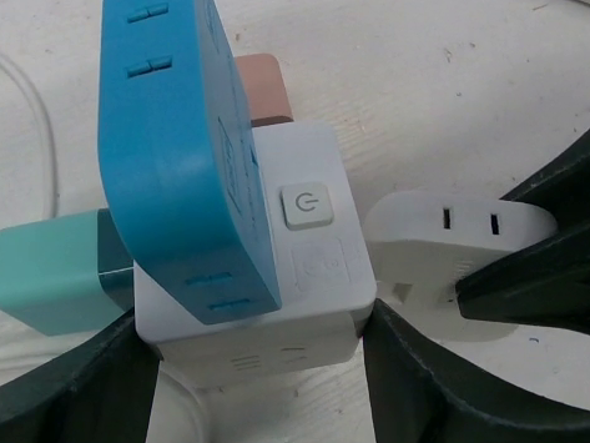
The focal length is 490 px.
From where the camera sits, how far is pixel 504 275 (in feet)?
0.421

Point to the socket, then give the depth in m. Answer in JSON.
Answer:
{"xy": [303, 266], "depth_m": 0.119}

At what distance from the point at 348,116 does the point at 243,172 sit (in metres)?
0.130

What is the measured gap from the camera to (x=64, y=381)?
87 mm

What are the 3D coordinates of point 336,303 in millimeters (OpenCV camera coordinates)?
(10, 19, 115)

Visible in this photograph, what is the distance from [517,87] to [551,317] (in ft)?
0.484

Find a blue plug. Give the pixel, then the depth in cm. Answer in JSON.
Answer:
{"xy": [178, 110], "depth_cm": 7.7}

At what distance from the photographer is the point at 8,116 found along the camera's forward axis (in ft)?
0.615

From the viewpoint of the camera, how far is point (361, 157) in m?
0.218

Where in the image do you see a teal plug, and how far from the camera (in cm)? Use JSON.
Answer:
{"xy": [54, 272], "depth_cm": 13.6}

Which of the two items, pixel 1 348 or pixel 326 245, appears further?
pixel 1 348

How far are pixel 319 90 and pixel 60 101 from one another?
108mm

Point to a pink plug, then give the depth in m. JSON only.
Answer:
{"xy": [262, 91], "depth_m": 0.160}

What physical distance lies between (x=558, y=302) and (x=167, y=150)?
0.350 feet

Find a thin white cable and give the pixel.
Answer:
(36, 109)

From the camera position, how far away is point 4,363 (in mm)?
176

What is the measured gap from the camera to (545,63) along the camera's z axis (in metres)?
0.247

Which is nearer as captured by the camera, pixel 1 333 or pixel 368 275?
pixel 368 275

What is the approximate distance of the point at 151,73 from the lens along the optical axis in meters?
0.080

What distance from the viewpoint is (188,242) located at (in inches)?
3.02

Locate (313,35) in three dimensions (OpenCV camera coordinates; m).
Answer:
(0.008, -0.084, 0.220)

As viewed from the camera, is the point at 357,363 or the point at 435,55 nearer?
the point at 357,363
